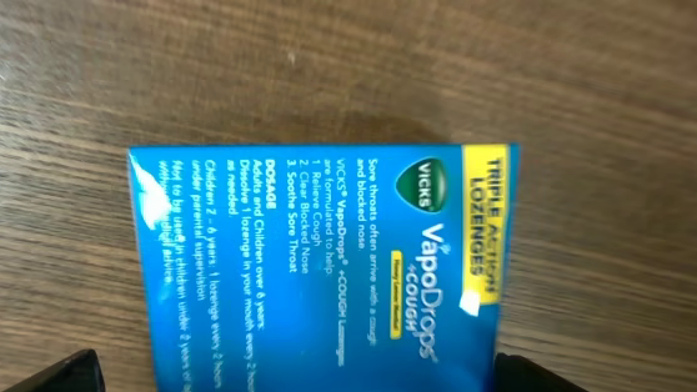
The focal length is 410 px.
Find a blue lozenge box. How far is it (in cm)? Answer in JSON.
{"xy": [324, 249], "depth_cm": 8.4}
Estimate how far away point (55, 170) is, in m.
0.10
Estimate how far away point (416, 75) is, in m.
0.11
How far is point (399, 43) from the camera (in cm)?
11.0
